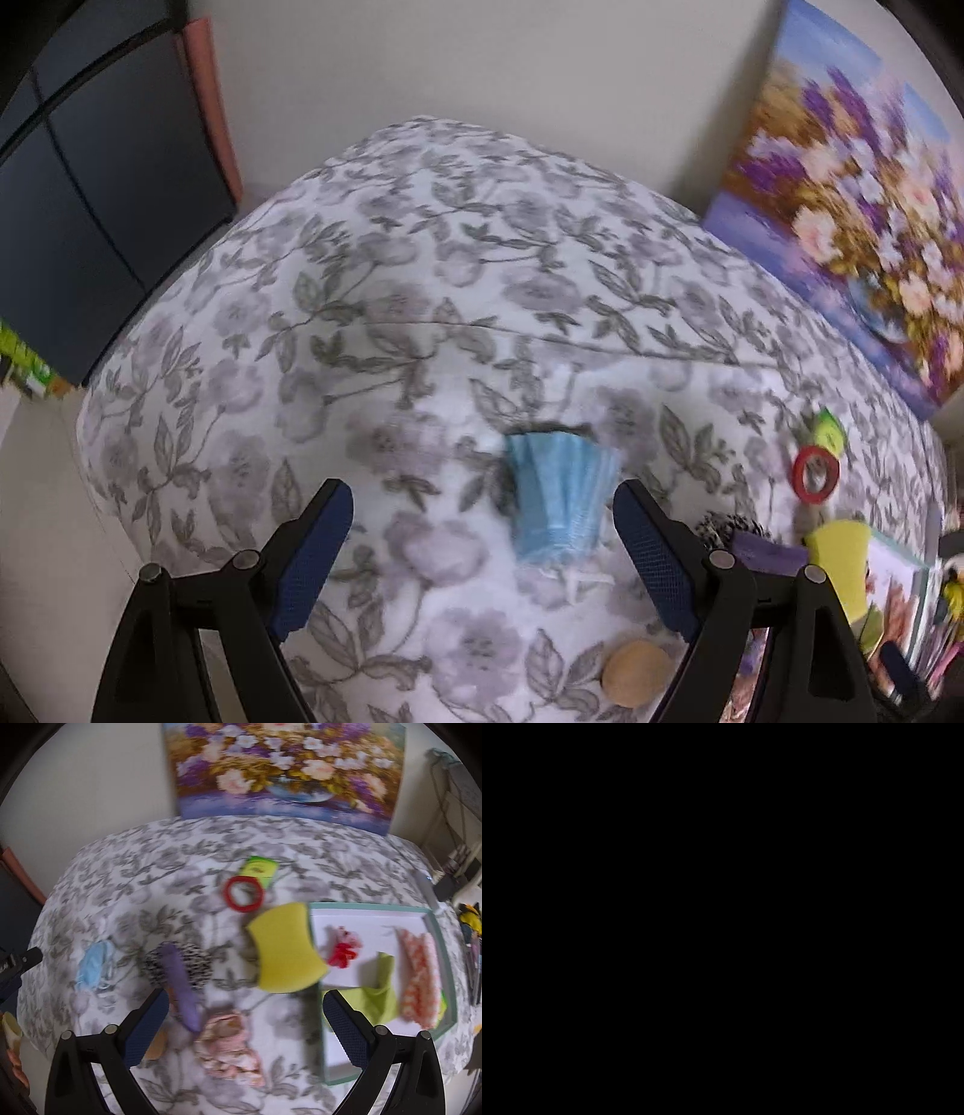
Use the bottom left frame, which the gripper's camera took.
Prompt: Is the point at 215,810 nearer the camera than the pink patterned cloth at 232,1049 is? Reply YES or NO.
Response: NO

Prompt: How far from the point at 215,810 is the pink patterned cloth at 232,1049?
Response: 503 millimeters

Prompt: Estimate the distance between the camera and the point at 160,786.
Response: 368 millimeters

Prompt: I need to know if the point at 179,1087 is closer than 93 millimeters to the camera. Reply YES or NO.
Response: NO

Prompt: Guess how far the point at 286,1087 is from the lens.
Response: 162 millimeters

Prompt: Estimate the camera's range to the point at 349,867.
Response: 307 millimeters

